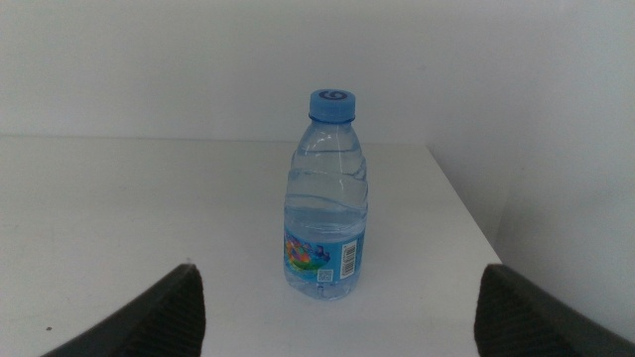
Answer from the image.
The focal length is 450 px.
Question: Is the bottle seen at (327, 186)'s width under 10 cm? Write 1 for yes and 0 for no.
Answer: 1

